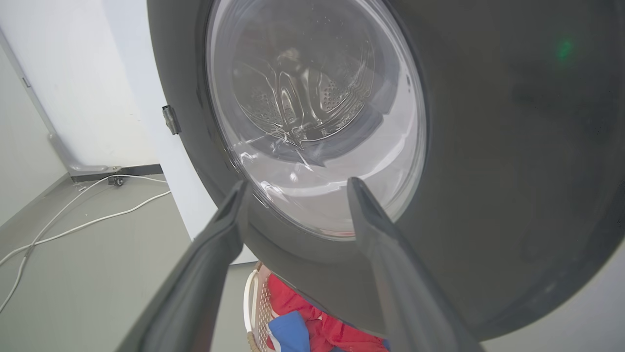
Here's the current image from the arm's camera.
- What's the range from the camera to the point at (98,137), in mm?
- About 979 mm.
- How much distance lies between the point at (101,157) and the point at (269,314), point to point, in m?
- Best guess: 1.056 m.
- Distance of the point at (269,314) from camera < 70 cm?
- Yes
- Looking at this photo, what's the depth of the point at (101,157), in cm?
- About 102.6 cm from the camera.
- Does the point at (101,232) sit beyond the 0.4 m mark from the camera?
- Yes
